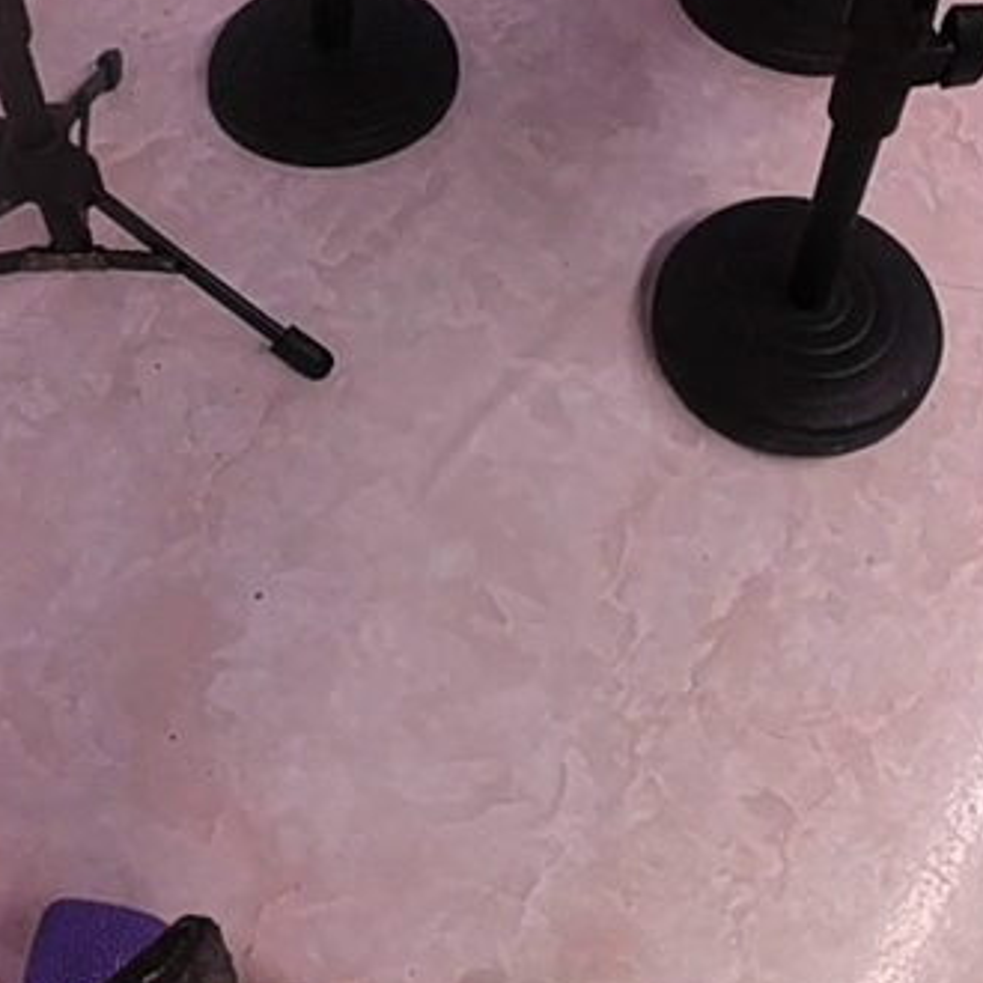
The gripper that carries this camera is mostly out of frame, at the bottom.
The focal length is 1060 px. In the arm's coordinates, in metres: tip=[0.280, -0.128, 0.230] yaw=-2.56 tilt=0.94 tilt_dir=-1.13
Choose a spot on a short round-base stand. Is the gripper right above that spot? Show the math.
Short round-base stand: at (790, 379)
Going straight down, the gripper lands at: (514, 960)
Gap right in the picture ≈ 0.095 m
Gap up in the picture ≈ 0.201 m
Picture right, in the arm's axes = (cos(yaw), sin(yaw)) = (cos(-2.56), sin(-2.56)) = (-0.836, -0.549)
Picture up, in the arm's axes = (-sin(yaw), cos(yaw)) = (0.549, -0.836)
Move = gap right * picture right + gap up * picture up = 0.095 * (-0.836, -0.549) + 0.201 * (0.549, -0.836) = (0.031, -0.220) m
Target = tip + move = (0.280, -0.128) + (0.031, -0.220) = (0.311, -0.348) m
Length of the move = sqrt(0.031^2 + (-0.220)^2) = 0.222 m
Lined up (within 0.02 m)? 0.222 >= 0.02, so no
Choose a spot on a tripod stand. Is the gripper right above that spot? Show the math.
Tripod stand: at (34, 162)
Going straight down, the gripper lands at: (514, 960)
Gap right in the picture ≈ -0.172 m
Gap up in the picture ≈ 0.224 m
Picture right, in the arm's axes = (cos(yaw), sin(yaw)) = (cos(-2.56), sin(-2.56)) = (-0.836, -0.549)
Picture up, in the arm's axes = (-sin(yaw), cos(yaw)) = (0.549, -0.836)
Move = gap right * picture right + gap up * picture up = -0.172 * (-0.836, -0.549) + 0.224 * (0.549, -0.836) = (0.267, -0.093) m
Target = tip + move = (0.280, -0.128) + (0.267, -0.093) = (0.547, -0.221) m
Length of the move = sqrt(0.267^2 + (-0.093)^2) = 0.283 m
Lined up (within 0.02 m)? 0.283 >= 0.02, so no
